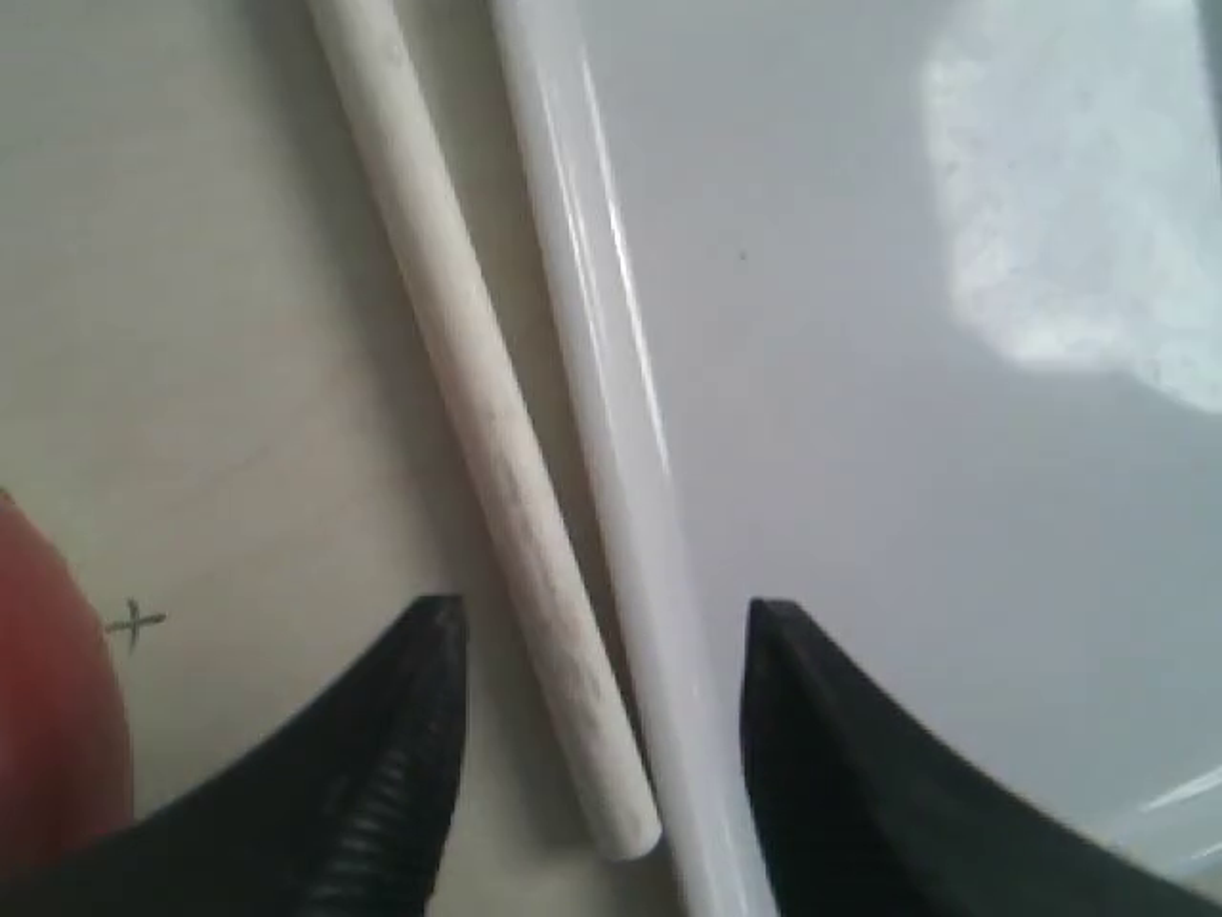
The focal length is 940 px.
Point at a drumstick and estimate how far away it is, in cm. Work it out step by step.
Position in the image: (480, 383)
Opposite edges: (457, 435), (525, 412)
Size in pixels = sqrt((525 - 457)**2 + (435 - 412)**2) = 72 px
Real size ~ 1.3 cm
Depth = focal length * real size / size in pixels = 940 * 1.3 / 72 = 17.0 cm
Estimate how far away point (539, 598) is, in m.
0.177
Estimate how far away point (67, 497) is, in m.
0.160
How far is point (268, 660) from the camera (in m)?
0.171
